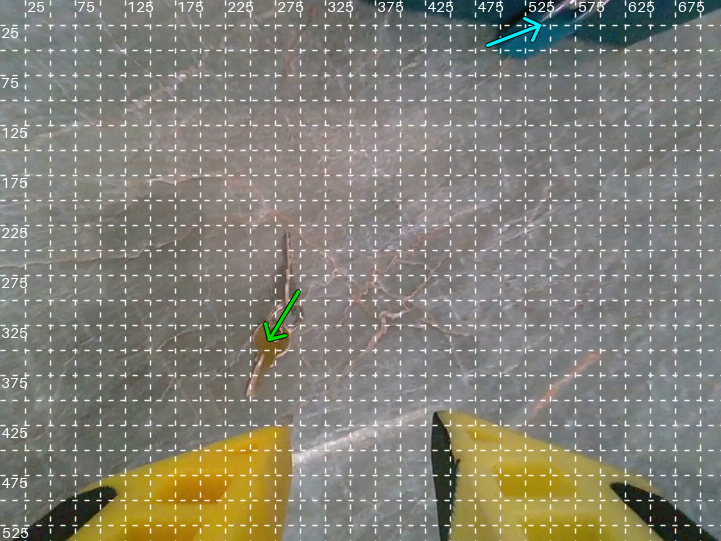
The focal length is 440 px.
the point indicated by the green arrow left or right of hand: left
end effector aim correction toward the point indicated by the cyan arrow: 72 mm right and 84 mm up
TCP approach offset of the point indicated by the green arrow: 71 mm
